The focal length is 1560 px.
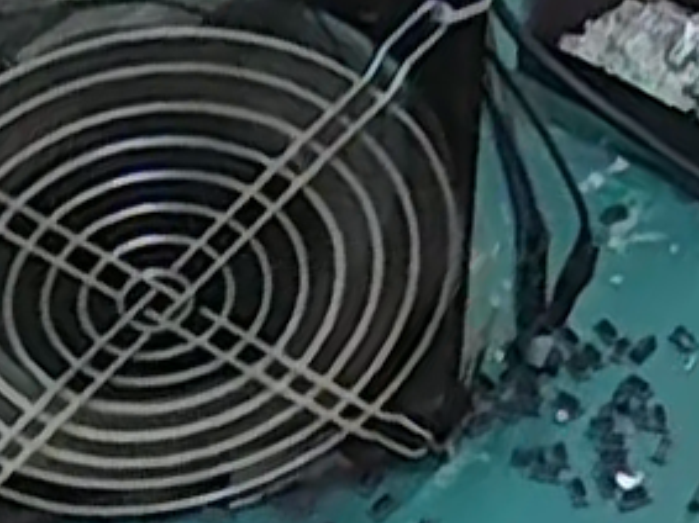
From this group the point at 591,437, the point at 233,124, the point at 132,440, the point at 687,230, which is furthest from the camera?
the point at 687,230

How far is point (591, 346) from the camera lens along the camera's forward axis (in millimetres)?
443

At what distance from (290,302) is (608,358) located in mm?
119

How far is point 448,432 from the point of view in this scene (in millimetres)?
406

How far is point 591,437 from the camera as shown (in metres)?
0.417

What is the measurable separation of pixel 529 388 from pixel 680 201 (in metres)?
0.093

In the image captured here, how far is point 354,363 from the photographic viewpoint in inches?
14.84

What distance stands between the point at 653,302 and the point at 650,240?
0.030m

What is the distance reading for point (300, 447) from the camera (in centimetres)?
39.7

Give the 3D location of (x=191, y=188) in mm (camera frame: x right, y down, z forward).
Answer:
(-34, -16, 336)

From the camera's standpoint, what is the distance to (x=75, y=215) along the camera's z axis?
0.333 meters

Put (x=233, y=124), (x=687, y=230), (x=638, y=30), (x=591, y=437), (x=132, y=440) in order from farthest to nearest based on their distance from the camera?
(x=638, y=30) → (x=687, y=230) → (x=591, y=437) → (x=132, y=440) → (x=233, y=124)

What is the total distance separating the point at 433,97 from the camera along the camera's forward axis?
0.342 meters

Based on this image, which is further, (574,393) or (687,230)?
(687,230)

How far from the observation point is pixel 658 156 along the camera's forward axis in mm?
499

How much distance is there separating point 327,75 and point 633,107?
0.207 metres

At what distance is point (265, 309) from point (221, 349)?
0.047 ft

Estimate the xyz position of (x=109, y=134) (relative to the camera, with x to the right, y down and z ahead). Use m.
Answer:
(-0.050, -0.027, 0.324)

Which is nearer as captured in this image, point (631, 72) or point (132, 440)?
point (132, 440)

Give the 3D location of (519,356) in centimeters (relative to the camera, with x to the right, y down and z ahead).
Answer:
(4.7, 2.6, 43.7)

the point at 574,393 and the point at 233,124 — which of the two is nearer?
the point at 233,124

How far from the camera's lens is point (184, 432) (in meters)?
0.379
